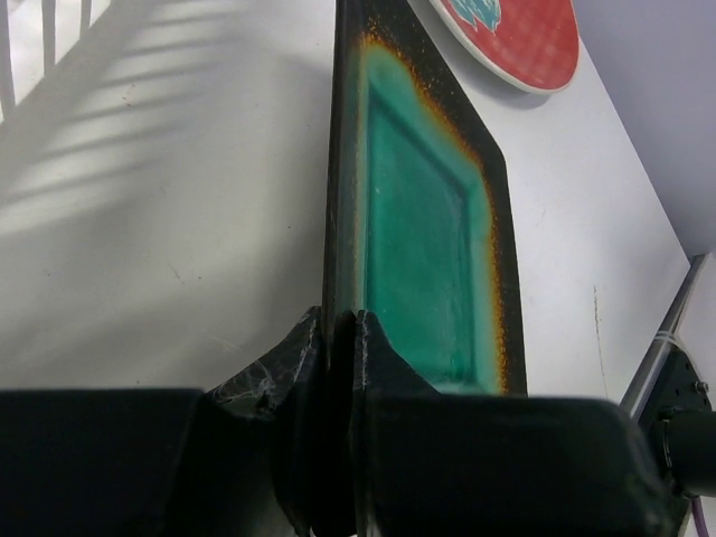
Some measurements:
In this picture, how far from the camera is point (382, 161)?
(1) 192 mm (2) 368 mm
(1) 192 mm
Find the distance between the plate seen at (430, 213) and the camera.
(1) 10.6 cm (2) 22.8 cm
(2) 22.8 cm
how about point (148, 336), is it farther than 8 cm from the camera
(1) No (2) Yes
(2) Yes
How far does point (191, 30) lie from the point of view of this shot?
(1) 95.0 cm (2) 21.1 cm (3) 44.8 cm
(2) 21.1 cm
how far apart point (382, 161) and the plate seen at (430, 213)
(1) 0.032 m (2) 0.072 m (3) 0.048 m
(3) 0.048 m
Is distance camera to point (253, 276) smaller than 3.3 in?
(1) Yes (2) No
(2) No
